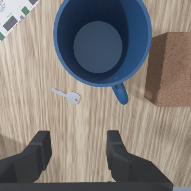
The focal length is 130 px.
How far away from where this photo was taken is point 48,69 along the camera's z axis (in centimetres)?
20.7

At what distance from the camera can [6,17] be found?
18.6cm

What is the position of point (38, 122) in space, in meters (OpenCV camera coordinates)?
(-0.104, 0.049, 0.232)

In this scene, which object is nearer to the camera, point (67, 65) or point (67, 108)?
point (67, 65)

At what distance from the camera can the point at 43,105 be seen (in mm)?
224

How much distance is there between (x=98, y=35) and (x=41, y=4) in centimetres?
9.0

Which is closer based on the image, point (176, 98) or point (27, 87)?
point (176, 98)

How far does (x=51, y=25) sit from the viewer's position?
0.190 m

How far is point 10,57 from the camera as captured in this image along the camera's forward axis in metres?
0.201

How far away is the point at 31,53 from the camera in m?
0.200

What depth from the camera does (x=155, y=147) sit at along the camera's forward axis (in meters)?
0.253

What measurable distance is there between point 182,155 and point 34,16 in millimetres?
363

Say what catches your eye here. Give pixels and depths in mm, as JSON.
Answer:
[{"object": "mug", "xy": [103, 41], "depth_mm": 194}, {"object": "box", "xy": [169, 70], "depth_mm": 164}, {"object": "key", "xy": [69, 96], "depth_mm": 217}]

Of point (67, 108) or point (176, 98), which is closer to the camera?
point (176, 98)

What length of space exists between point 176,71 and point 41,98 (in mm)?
209

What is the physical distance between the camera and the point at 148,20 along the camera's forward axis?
0.102 metres

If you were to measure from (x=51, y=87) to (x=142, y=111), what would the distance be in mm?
165

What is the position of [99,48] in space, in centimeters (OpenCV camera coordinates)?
(0.7, -7.3, 19.6)
